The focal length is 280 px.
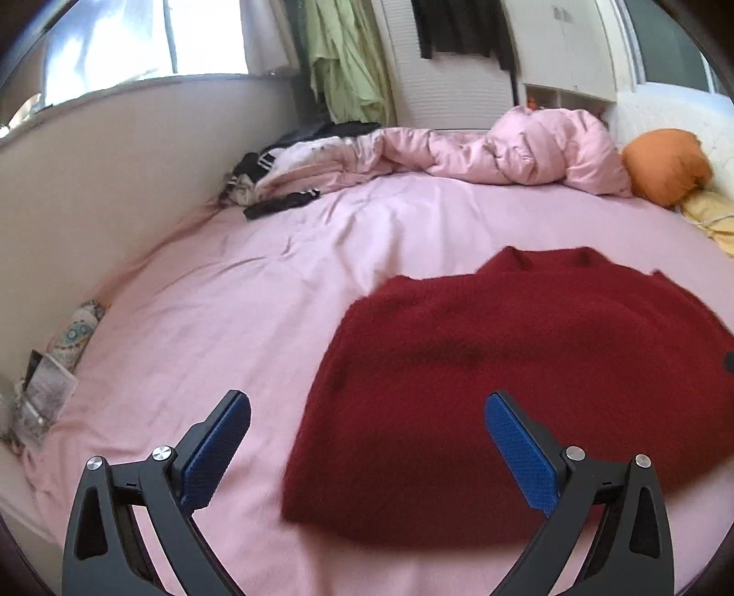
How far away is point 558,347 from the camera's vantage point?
0.640ft

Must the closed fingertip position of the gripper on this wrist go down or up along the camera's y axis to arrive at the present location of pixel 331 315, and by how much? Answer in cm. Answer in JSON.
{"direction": "up", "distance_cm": 3.1}

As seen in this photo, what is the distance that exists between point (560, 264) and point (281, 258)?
44.5cm

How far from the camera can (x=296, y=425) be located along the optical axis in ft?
0.69

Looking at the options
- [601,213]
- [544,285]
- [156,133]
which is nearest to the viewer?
[544,285]

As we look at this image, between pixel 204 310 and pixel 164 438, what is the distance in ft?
0.75

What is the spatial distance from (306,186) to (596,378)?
840 millimetres

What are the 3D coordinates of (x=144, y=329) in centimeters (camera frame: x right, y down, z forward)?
(-37.9, 3.0, 37.4)

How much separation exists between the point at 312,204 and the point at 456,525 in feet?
2.46

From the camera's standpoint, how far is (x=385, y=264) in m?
0.38

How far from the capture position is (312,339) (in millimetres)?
294

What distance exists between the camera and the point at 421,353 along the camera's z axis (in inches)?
8.69

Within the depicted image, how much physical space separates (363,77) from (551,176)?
3.177ft

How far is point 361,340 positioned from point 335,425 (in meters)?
0.08

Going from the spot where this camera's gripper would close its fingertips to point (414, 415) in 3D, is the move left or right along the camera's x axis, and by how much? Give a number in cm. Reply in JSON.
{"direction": "right", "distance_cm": 3.2}

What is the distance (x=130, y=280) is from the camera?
1.700 feet

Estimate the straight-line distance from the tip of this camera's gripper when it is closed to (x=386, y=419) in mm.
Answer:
61

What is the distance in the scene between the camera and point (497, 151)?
62.4 centimetres

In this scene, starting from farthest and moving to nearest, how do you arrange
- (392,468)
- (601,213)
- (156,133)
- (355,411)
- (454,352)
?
(156,133) → (601,213) → (454,352) → (355,411) → (392,468)

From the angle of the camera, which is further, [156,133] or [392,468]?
[156,133]

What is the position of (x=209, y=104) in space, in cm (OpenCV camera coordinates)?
(-59.9, -79.5, 73.5)

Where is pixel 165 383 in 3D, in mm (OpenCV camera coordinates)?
(-244, 86, 273)

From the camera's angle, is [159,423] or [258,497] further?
[159,423]

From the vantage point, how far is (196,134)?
2.362ft

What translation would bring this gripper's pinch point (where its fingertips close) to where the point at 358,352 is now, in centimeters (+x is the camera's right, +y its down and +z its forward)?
(-0.6, -0.2, 9.6)

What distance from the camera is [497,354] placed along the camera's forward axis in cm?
21.0

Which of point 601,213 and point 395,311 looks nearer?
point 395,311
